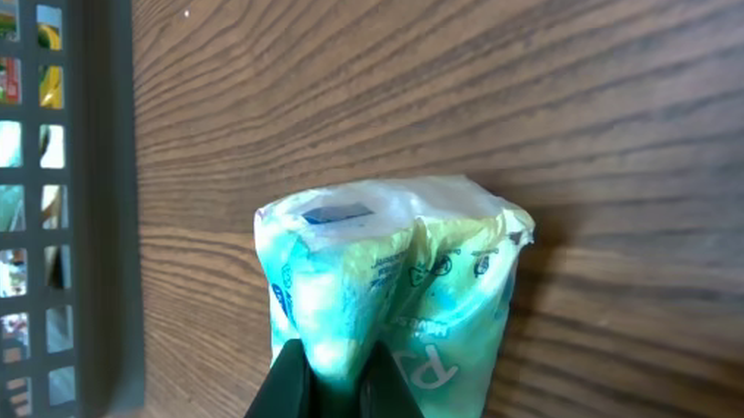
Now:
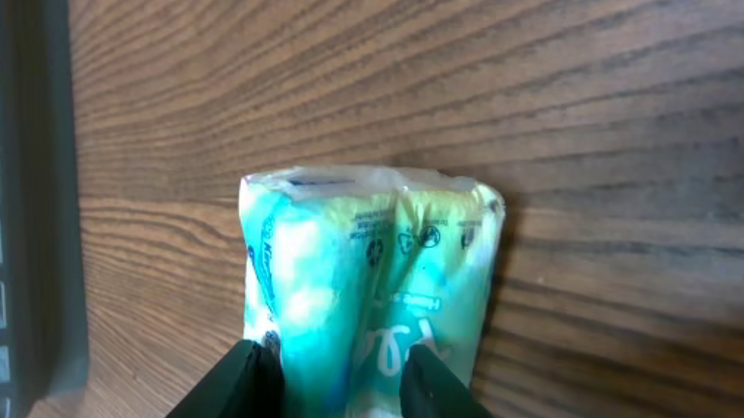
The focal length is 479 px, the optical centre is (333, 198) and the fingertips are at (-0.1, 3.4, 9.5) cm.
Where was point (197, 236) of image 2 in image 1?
[253, 266]
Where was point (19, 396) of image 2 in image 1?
[83, 415]
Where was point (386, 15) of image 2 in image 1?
[441, 61]
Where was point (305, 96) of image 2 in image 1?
[362, 135]
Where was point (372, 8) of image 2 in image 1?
[427, 53]
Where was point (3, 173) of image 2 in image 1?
[72, 202]
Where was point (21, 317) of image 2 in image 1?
[85, 339]
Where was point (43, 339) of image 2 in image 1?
[104, 361]
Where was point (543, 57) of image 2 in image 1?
[601, 105]
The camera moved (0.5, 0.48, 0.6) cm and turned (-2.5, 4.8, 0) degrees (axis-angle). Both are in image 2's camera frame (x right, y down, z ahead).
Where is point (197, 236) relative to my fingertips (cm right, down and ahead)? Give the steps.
Match in image 1: (253, 266)
Lens distortion: small
Without the rotation = (253, 266) rotated by (2.5, -4.8, 0) degrees = (212, 246)
Disparity in x = 212 - 197 = 15 px
Pixels from centre = 212 - 333 = -121 px
Depth = (focal length × move right - pixels from centre × move ahead) / disparity = (479 × 0.5 - (-121) × 0.6) / 15 = (239.5 - (-72.6)) / 15 = 312.1 / 15 = 20.8 cm
Right of the camera = (x - centre x) × depth / focal length = (197 - 333) × 20.8 / 479 = -5.9 cm
Down from the camera = (y - centre y) × depth / focal length = (236 - 198) × 20.8 / 479 = 1.7 cm
Offset = (right, down, depth) - fingertips = (-5.9, 1.7, 20.8) - (-0.1, 3.4, 9.5) = (-5.8, -1.7, 11.3) cm
Is that point where the fingertips would close? no
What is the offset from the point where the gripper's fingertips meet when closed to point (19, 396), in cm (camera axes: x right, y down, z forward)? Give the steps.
Match in image 1: (83, 415)
Lens distortion: small
Without the rotation = (83, 415) rotated by (2.5, -4.8, 0) degrees = (35, 400)
Disparity in x = 35 - 19 = 16 px
Pixels from centre = 35 - 333 = -298 px
Depth = (focal length × move right - pixels from centre × move ahead) / disparity = (479 × 0.5 - (-298) × 0.6) / 16 = (239.5 - (-178.8)) / 16 = 418.3 / 16 = 26.1 cm
Right of the camera ≈ -17.3 cm
Down from the camera ≈ 11.0 cm
Offset = (right, down, depth) - fingertips = (-17.3, 11.0, 26.1) - (-0.1, 3.4, 9.5) = (-17.2, 7.6, 16.6) cm
Is that point where the fingertips would close? no
